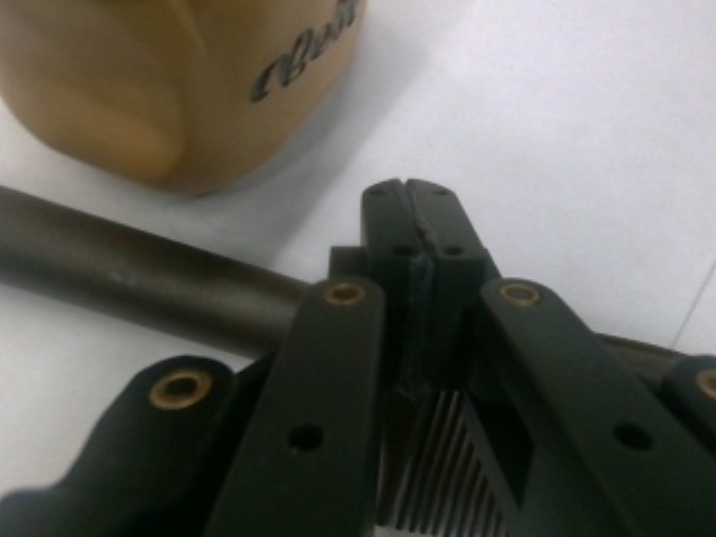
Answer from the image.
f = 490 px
* **pixel of the dark cylindrical handle:** x=101, y=269
* **pixel x=701, y=34 z distance from camera (metres):** 0.140
